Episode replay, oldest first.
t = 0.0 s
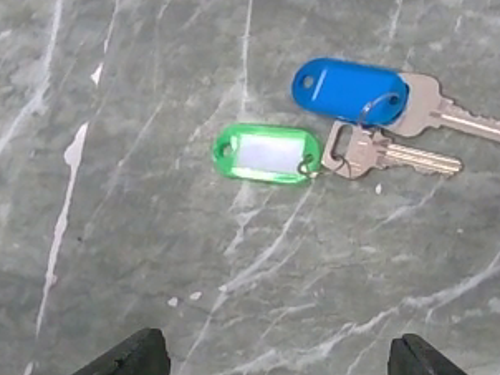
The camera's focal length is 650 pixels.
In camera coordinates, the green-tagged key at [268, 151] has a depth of 266 millimeters.
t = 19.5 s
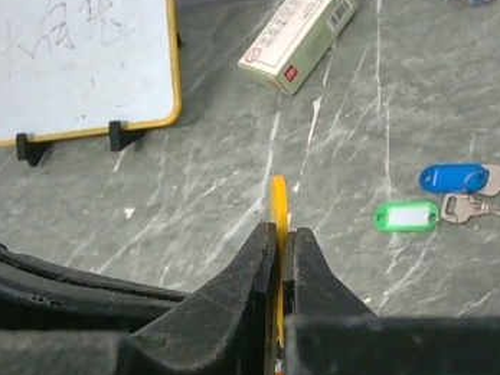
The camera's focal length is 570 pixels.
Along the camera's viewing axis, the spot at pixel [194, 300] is 96 millimeters out.
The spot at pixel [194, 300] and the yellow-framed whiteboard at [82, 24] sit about 572 millimeters from each other.
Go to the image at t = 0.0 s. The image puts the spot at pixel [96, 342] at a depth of 286 millimeters.
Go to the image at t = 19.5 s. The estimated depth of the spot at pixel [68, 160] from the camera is 657 millimeters.
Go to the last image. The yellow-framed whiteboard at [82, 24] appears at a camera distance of 609 millimeters.
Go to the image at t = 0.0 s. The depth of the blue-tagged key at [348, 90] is 254 millimeters.
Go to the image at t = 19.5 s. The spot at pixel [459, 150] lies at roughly 399 millimeters from the camera.
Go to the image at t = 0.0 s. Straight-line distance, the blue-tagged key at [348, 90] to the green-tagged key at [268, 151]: 40 millimeters.
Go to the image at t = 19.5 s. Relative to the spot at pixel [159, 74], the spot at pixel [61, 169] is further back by 100 millimeters.
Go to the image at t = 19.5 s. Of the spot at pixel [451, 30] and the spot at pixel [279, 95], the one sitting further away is the spot at pixel [279, 95].
